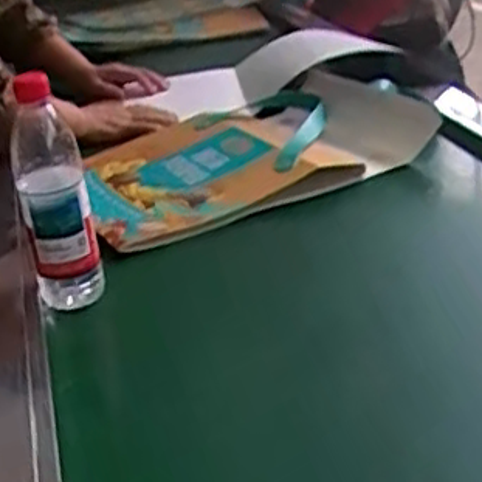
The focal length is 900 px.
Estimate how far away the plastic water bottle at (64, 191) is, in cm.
80.8
